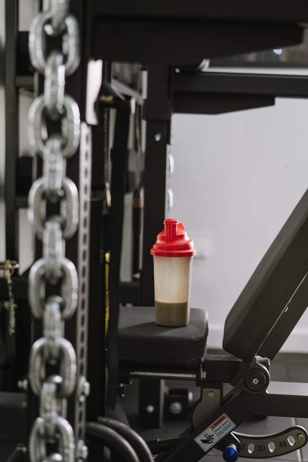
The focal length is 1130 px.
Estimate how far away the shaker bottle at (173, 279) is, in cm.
230.6
